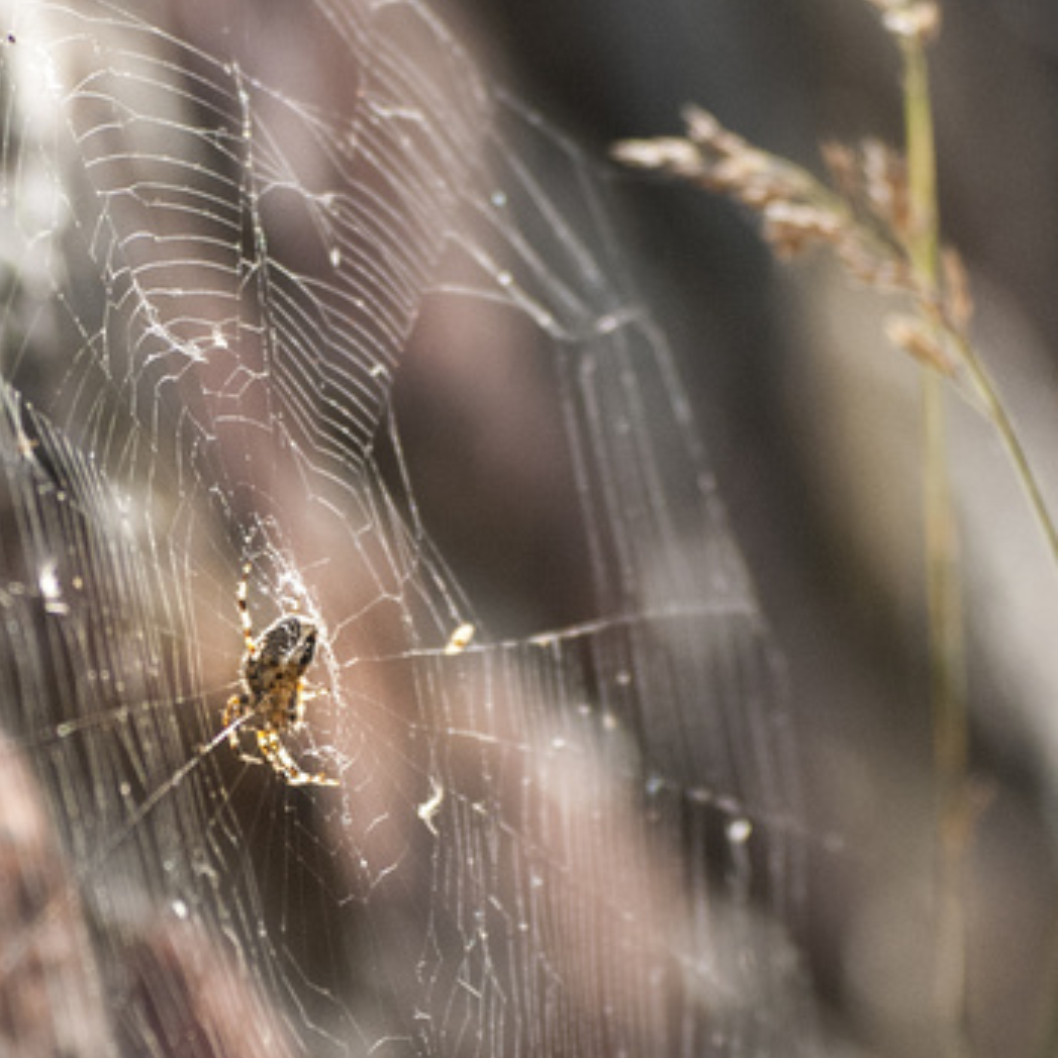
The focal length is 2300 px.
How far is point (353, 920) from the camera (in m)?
0.222
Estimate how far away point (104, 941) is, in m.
0.206
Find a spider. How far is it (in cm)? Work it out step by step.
Pixel: (274, 692)
Edge pixels: (247, 574), (292, 789)
Size in pixels = √((292 - 247)² + (789 - 574)²) = 220 px
Physical size ≈ 2.0 cm
Depth = focal length · physical size / size in pixels = 2300 · 2.0 / 220 = 20.9 cm
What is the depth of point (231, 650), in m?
0.211
